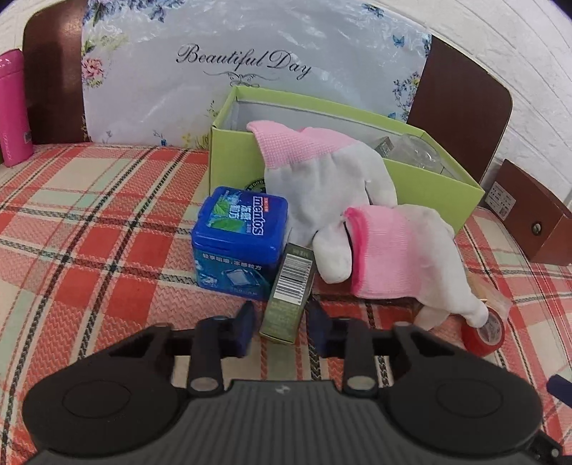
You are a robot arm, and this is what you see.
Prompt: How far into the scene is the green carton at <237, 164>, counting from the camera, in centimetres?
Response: 19.4 cm

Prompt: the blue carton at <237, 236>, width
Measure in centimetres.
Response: 5.3 cm

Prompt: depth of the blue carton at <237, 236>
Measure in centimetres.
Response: 14.8 cm

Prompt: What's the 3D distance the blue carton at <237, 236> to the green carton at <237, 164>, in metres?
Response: 0.074 m

